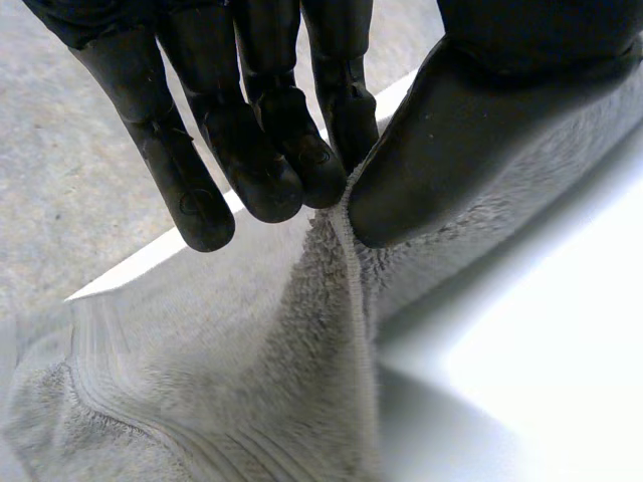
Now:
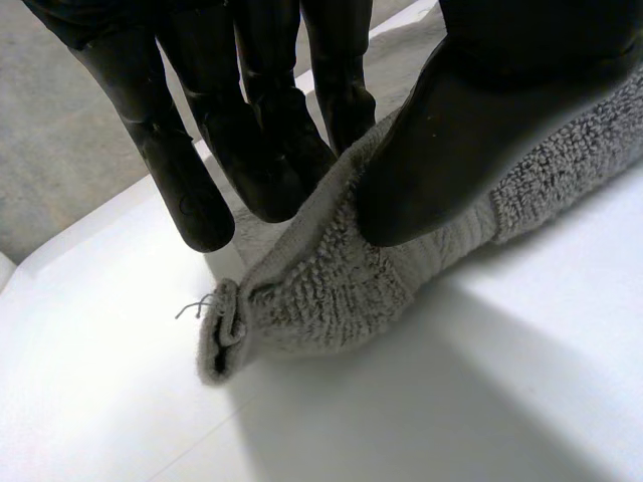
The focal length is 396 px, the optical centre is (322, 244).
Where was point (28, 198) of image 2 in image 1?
out of view
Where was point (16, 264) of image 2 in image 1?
out of view
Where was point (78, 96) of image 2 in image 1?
out of view
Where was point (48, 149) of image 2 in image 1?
out of view
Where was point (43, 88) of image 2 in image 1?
out of view
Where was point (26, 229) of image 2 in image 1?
out of view
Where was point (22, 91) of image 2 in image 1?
out of view
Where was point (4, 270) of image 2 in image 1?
out of view
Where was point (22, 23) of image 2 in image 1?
out of view
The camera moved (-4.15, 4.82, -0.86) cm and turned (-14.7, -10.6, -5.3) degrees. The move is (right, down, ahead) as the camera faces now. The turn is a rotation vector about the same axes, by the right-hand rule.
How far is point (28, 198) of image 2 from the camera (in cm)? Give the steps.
Same point in image 1: out of view, so can't triangulate
Estimated depth ~ 55.3 cm
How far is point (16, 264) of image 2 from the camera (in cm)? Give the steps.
Same point in image 1: out of view, so can't triangulate
Estimated depth ~ 57.1 cm
